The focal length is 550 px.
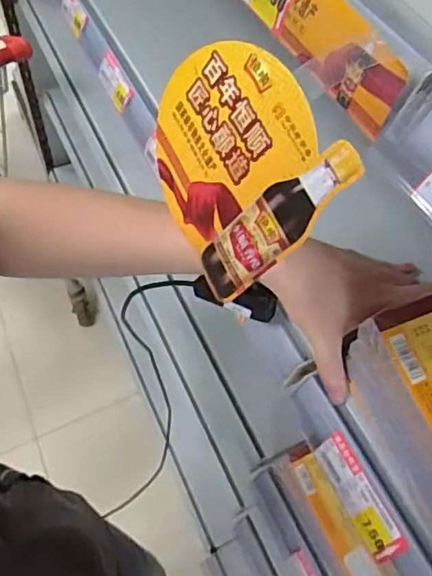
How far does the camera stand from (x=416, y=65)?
0.209m

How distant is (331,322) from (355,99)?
0.218 metres

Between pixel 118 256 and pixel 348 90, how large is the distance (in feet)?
0.766

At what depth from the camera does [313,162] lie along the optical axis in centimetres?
19.2

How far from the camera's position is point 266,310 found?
46.2 cm

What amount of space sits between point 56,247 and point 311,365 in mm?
228

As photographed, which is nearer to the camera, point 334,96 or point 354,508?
point 334,96

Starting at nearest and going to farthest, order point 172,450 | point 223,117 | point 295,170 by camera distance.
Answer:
point 295,170, point 223,117, point 172,450

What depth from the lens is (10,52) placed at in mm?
893

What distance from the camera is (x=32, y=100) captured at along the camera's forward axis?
1589mm

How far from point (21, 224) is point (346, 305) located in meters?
0.249

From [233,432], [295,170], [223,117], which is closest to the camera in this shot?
[295,170]

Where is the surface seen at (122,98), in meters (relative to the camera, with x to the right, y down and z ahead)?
(-0.114, -0.231, 0.650)

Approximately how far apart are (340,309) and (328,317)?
0.011 m

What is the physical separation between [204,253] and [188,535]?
1106 mm

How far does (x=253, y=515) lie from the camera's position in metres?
0.966

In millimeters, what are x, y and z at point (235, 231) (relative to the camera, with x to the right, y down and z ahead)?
(9, -24, 231)

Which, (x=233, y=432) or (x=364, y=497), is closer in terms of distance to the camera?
(x=364, y=497)

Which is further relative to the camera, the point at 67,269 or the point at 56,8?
the point at 56,8

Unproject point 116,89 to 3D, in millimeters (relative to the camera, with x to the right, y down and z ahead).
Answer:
(-122, -243, 649)

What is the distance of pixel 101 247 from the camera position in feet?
1.366

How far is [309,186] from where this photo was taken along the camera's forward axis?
19.6 centimetres

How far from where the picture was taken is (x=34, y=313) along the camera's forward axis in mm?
1592
